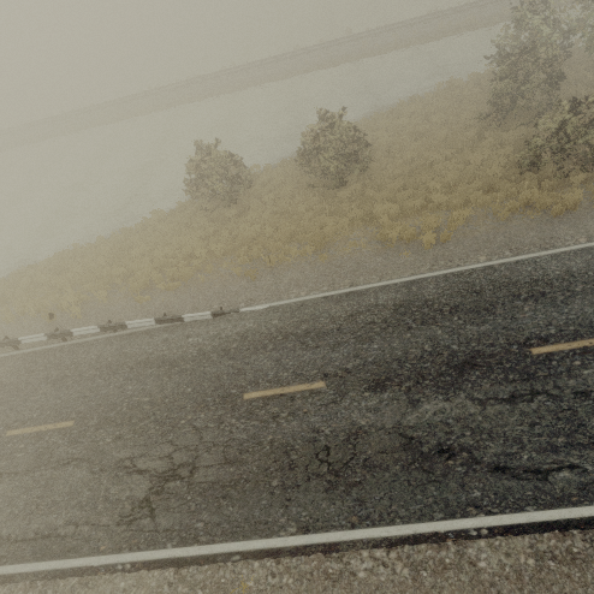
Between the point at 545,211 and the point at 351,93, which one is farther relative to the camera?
the point at 351,93

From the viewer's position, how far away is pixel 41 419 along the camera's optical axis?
1091cm

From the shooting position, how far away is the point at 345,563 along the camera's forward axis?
7332mm

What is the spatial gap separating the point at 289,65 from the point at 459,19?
14027 millimetres

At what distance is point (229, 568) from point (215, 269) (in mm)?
10493

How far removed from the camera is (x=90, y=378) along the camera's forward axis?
1185 cm

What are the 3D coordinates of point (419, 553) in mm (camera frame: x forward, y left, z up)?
(7289, -2343, -4983)

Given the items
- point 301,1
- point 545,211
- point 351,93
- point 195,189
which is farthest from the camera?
point 301,1

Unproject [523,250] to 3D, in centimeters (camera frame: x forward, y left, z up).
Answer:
(1304, -721, 142)

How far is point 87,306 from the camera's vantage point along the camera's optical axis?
15.2m

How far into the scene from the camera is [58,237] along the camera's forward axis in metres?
21.2

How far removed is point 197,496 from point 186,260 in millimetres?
9579

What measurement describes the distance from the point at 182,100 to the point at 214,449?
113ft

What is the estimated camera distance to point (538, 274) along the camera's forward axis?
39.0ft

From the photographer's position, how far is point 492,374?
9.62 m

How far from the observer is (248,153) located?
24.4 metres

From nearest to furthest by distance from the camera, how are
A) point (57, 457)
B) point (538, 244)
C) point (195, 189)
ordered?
point (57, 457)
point (538, 244)
point (195, 189)

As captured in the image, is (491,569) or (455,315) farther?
(455,315)

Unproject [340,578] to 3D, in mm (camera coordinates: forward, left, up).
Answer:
(7161, -839, -5478)

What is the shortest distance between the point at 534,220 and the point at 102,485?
15.7 m

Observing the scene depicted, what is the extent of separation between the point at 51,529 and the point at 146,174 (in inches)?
871

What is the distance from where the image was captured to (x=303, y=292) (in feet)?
44.0
